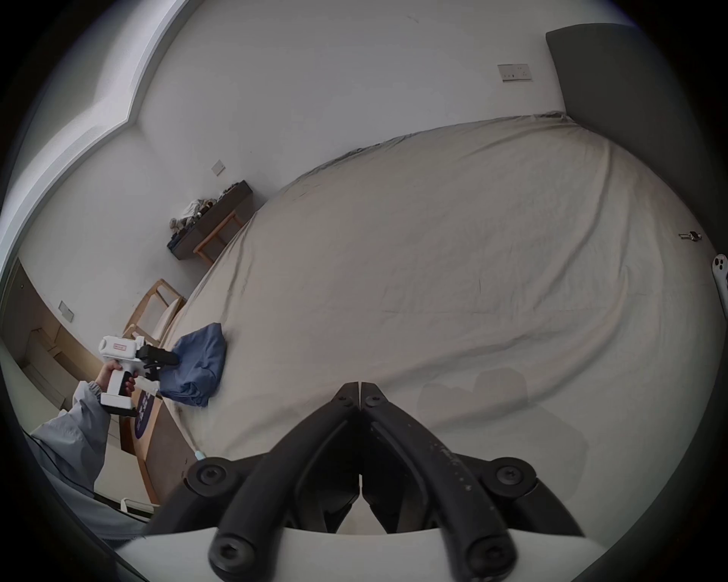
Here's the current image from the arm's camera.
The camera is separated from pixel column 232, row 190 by 55 inches.
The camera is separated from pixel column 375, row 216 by 20 inches.
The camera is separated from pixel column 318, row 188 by 36 inches.
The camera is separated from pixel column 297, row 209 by 33 inches.
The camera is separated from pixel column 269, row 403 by 11 inches.
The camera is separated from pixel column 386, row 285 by 13 inches.
